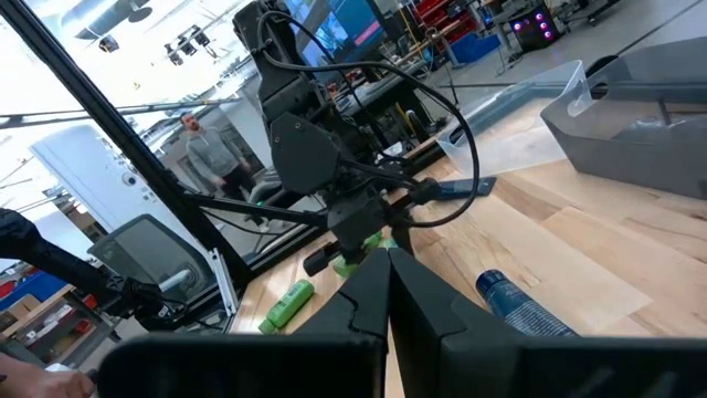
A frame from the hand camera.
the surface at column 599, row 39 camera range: 311.7 centimeters
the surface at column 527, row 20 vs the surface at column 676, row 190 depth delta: 333.2 centimeters
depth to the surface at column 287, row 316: 53.6 centimeters
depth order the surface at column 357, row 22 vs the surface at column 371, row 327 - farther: the surface at column 357, row 22
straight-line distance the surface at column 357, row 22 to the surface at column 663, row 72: 75.9 centimeters
